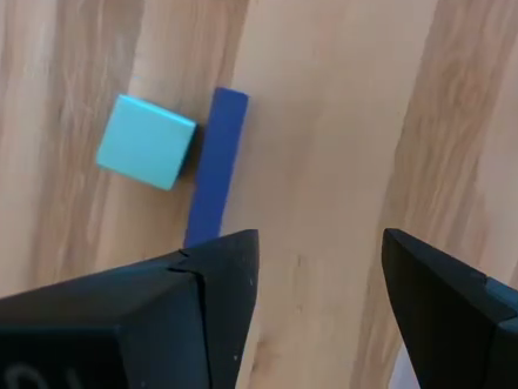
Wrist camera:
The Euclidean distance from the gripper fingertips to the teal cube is eighty-five millimetres.
